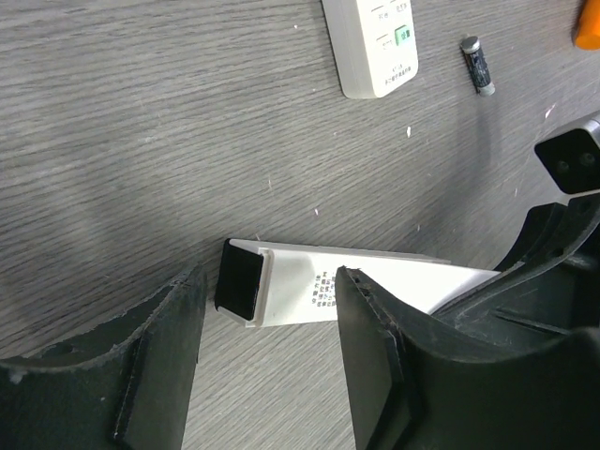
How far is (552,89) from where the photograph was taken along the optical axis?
0.378 m

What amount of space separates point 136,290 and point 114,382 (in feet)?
0.260

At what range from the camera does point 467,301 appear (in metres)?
0.212

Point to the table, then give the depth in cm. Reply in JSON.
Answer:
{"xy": [72, 141], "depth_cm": 11.3}

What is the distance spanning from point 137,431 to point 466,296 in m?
0.185

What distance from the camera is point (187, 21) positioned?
13.0 cm

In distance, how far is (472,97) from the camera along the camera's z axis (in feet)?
0.901

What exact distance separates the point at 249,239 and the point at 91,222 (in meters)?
0.062

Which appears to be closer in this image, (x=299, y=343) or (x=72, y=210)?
(x=72, y=210)

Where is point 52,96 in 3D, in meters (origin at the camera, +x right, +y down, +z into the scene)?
(-0.068, -0.035, 0.108)

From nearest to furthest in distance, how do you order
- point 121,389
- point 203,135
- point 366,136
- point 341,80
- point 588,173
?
point 121,389, point 203,135, point 341,80, point 366,136, point 588,173

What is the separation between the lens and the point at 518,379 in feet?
0.146

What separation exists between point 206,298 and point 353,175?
0.313 feet

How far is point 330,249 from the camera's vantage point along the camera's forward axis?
182 mm

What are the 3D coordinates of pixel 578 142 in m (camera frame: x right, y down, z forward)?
(0.165, -0.049, 0.245)

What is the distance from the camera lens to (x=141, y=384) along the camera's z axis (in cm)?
7.3

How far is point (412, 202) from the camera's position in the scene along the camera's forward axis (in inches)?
9.71

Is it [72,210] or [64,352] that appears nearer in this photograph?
[64,352]
